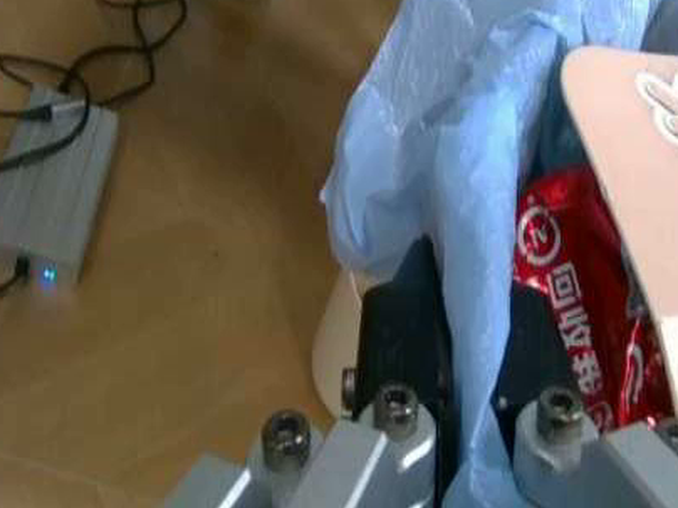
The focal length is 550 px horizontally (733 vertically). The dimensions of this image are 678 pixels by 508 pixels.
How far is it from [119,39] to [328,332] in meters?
0.631

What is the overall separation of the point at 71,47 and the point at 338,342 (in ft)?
2.220

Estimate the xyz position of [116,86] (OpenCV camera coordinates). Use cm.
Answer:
(-41.6, -23.8, 108.8)

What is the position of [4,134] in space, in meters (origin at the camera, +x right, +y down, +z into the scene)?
(-0.544, -0.145, 0.958)

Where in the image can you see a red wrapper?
[581,304]

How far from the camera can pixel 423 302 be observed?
0.357 ft

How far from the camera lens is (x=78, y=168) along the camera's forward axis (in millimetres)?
932

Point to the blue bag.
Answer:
(440, 119)

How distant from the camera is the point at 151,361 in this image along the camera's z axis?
0.885 metres

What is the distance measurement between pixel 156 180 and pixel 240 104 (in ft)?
0.794

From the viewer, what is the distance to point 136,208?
38.96 inches

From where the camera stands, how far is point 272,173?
3.741 ft

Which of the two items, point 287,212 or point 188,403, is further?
point 287,212

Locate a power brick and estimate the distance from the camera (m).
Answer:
(39,195), 0.887 m

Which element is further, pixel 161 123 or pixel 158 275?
pixel 161 123

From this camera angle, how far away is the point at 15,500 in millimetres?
745

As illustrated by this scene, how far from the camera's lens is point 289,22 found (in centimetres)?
136.5

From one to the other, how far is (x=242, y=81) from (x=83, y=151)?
37.6 cm

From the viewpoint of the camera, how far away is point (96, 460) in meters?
0.797

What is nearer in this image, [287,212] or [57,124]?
[57,124]
